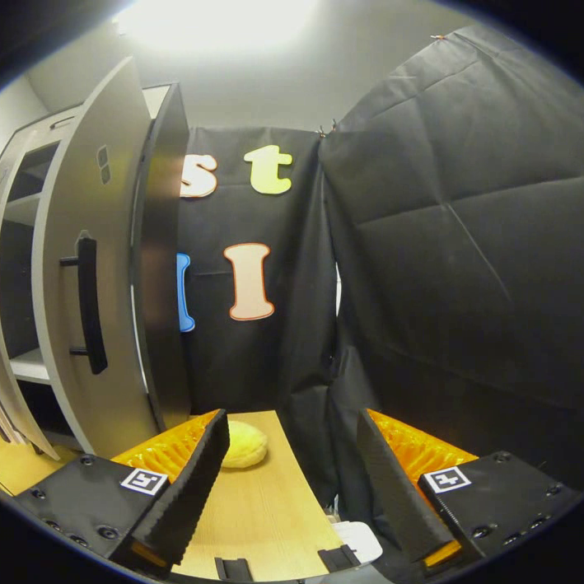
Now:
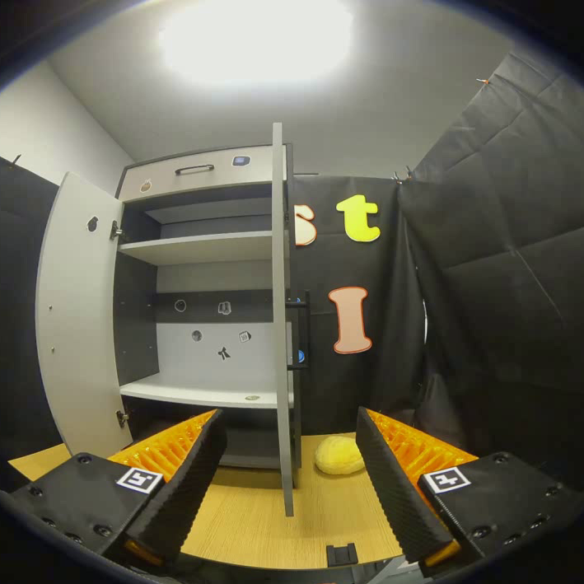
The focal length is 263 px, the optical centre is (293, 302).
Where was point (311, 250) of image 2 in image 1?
[208, 203]
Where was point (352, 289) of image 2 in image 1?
[251, 246]
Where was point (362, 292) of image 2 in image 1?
[263, 249]
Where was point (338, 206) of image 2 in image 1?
[246, 156]
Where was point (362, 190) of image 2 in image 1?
[277, 141]
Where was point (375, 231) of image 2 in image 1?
[285, 183]
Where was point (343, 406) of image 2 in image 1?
[245, 381]
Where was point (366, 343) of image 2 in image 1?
[268, 308]
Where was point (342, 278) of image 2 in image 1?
[241, 234]
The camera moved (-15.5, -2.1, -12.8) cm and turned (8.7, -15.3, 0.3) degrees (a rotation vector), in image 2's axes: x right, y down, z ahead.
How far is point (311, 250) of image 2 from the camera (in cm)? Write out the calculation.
In image 1: (208, 203)
Lens distortion: too large to triangulate
Depth by eye ≈ 120.0 cm
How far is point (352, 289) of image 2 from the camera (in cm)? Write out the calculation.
In image 1: (251, 246)
Lens distortion: too large to triangulate
Depth by eye ≈ 117.5 cm
